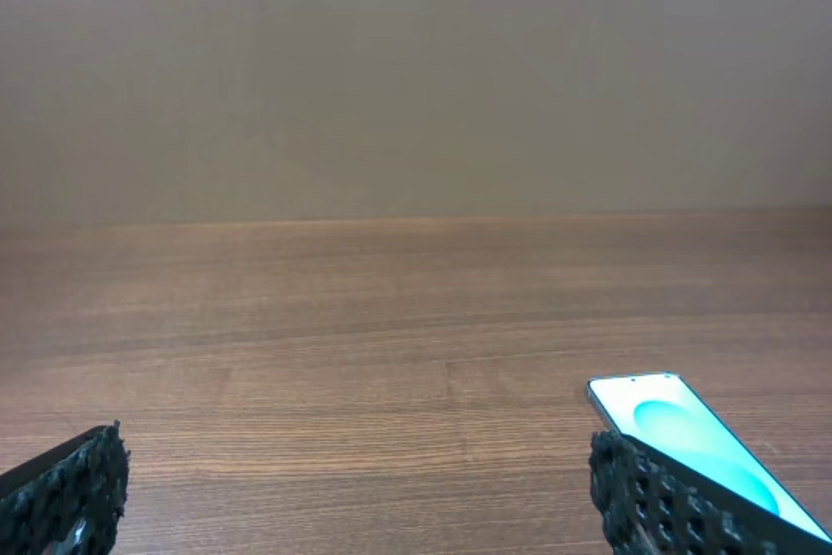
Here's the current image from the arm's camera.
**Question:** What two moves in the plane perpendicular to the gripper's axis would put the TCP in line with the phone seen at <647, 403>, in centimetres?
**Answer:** Right: 18.9cm, down: 15.1cm.

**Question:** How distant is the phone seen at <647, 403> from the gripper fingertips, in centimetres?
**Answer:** Approximately 31.0cm.

